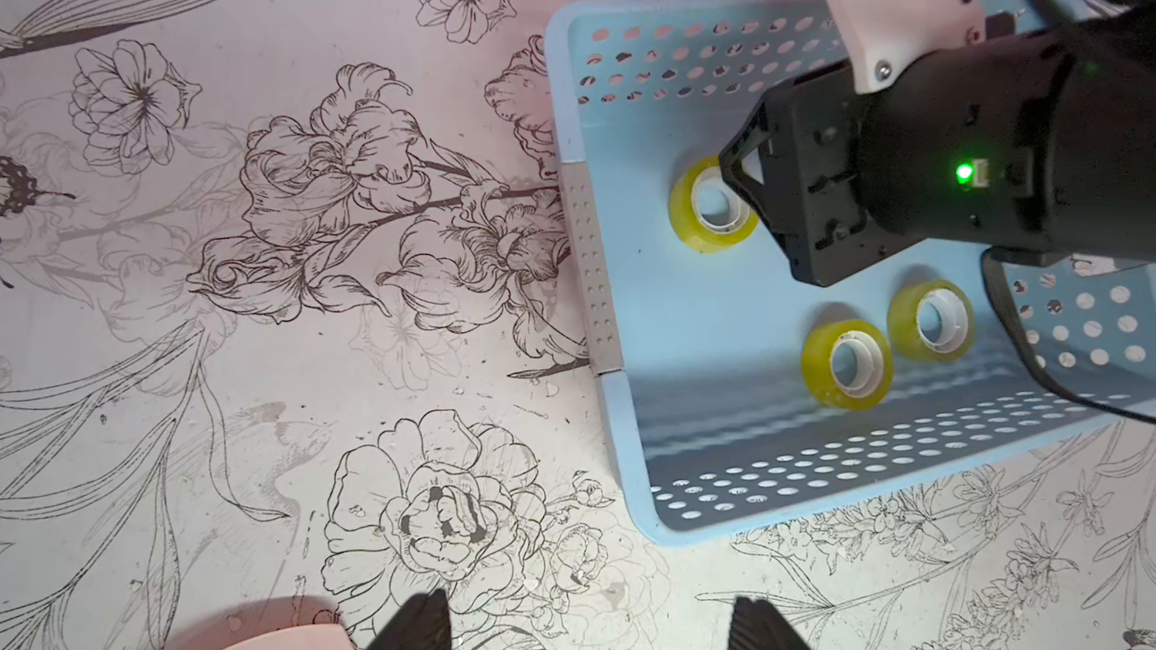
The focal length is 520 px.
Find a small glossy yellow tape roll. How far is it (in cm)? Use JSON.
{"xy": [857, 336], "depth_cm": 29.8}
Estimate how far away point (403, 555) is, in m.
0.251
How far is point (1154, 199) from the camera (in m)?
0.100
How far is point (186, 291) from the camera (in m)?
0.248
